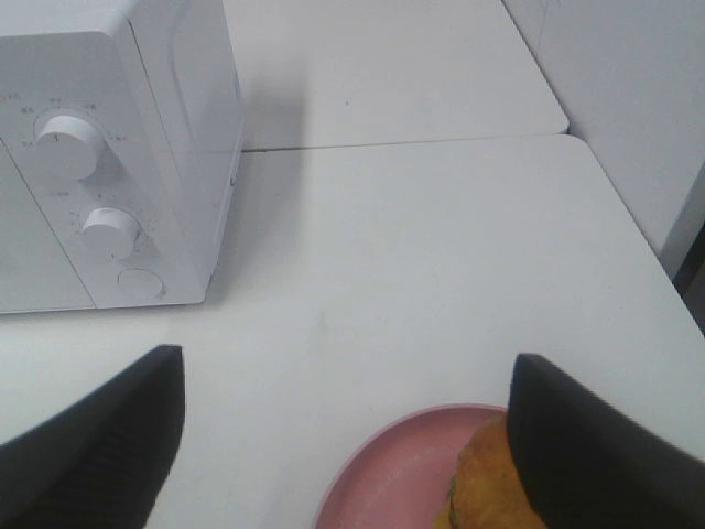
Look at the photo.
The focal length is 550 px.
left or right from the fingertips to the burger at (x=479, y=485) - Right.
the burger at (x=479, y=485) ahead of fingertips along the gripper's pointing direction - 11.8cm.
